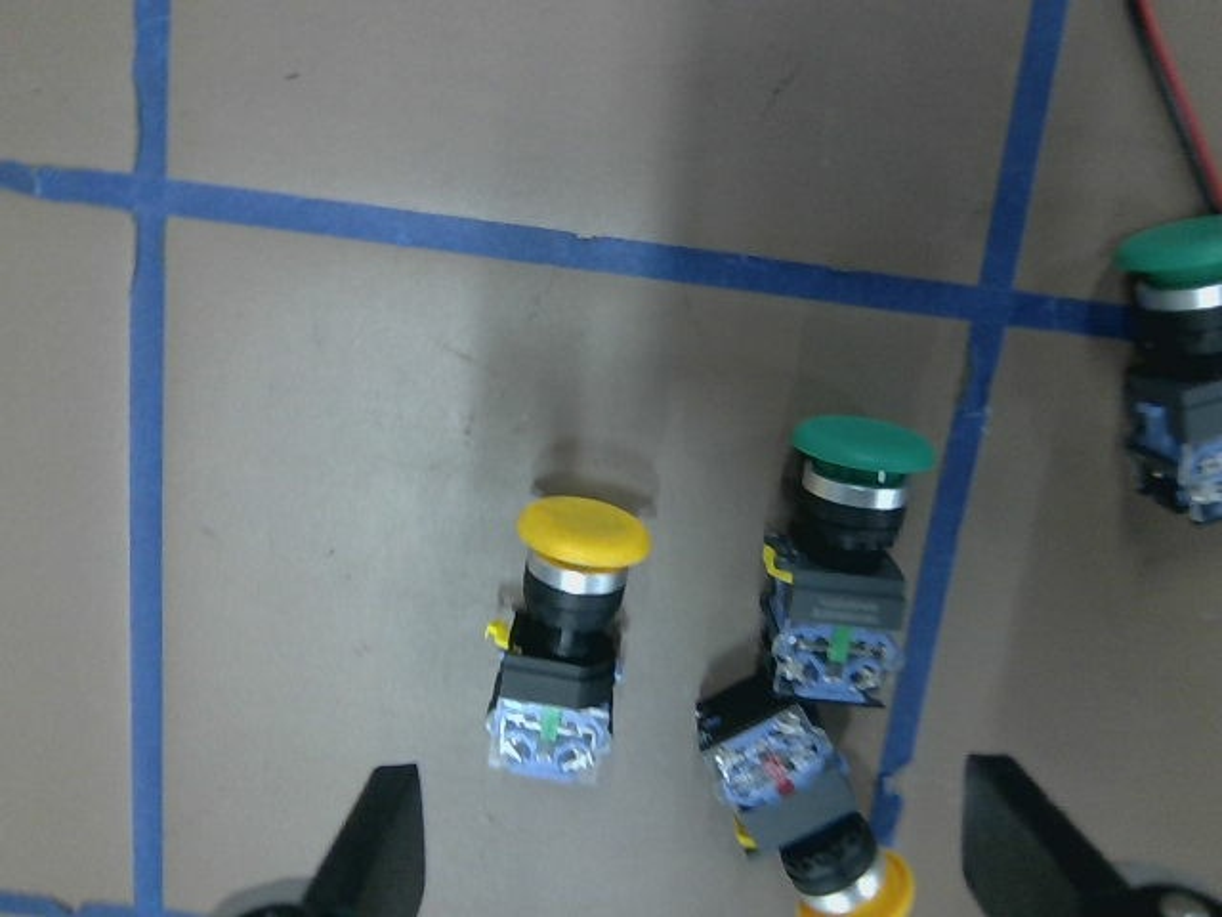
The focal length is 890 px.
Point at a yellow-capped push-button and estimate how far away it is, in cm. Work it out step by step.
Pixel: (579, 533)
Opposite edges: (517, 529), (647, 536)
Apparent span = sqrt((647 - 517)^2 + (536 - 529)^2) = 130 px
Physical span: about 3.7 cm
Depth = focal length * physical span / apparent span = 890 * 3.7 / 130 = 25.3 cm
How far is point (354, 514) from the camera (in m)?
0.268
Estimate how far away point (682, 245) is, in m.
0.250
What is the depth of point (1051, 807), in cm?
12.5
